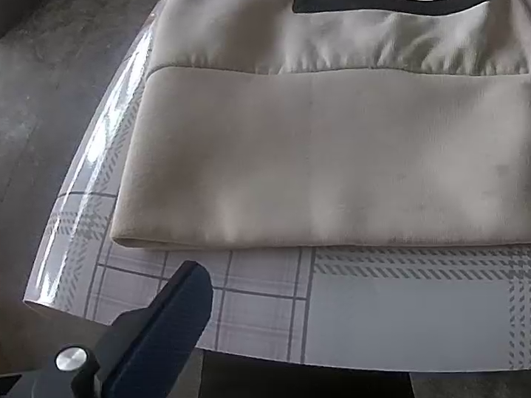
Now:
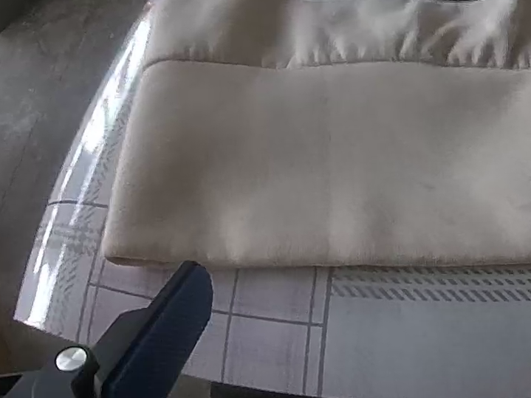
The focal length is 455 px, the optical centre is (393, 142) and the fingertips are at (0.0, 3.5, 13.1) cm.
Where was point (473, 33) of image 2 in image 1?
[445, 43]
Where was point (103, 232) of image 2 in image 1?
[111, 218]
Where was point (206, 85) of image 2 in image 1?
[205, 88]
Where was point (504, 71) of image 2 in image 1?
[472, 77]
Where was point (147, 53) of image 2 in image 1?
[150, 60]
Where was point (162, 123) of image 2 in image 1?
[166, 122]
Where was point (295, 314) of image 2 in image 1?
[281, 289]
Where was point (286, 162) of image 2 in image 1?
[275, 156]
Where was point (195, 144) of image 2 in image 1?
[195, 140]
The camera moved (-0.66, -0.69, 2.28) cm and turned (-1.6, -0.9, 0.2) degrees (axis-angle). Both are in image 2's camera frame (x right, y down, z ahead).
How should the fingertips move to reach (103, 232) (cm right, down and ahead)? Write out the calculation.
Match in image 1: (111, 218)
Lens distortion: too large to triangulate
Estimated depth ≈ 16.4 cm
Right of the camera ≈ -12.5 cm
Down from the camera ≈ 3.9 cm
From the fingertips = (right, down, depth) − fingertips = (-12.5, 3.9, 16.4) − (0.0, 3.5, 13.1) = (-12.5, 0.4, 3.3) cm
Between the fingers? no
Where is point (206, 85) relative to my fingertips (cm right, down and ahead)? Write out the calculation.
Match in image 1: (205, 88)
Lens distortion: too large to triangulate
Estimated depth ≈ 18.0 cm
Right of the camera ≈ -7.9 cm
Down from the camera ≈ -2.4 cm
From the fingertips = (right, down, depth) − fingertips = (-7.9, -2.4, 18.0) − (0.0, 3.5, 13.1) = (-7.9, -5.9, 4.9) cm
Between the fingers? no
